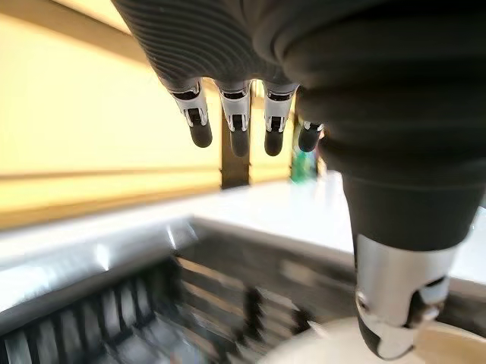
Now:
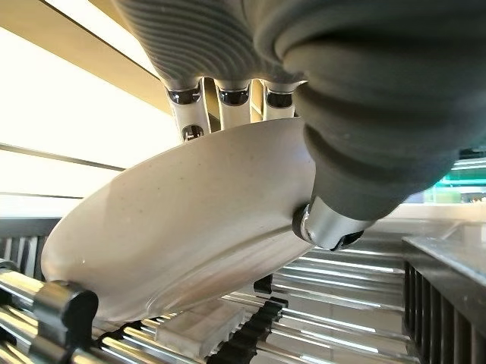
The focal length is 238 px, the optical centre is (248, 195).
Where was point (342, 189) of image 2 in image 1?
on the gripper
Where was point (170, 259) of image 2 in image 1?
out of view
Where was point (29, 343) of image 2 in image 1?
out of view
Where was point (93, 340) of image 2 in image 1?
out of view
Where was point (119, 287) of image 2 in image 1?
out of view
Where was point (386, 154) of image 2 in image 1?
on the gripper
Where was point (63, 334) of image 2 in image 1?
out of view
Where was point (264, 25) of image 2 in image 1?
on the gripper
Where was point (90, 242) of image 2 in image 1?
out of view
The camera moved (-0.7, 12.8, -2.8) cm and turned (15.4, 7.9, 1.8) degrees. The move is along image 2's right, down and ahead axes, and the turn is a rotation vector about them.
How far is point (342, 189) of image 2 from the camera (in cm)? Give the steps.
Same point in image 1: it moves with the camera, so can't triangulate
Estimated depth ≈ 7.0 cm
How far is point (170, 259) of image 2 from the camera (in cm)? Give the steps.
Same point in image 1: out of view, so can't triangulate
Estimated depth ≈ 10.4 cm
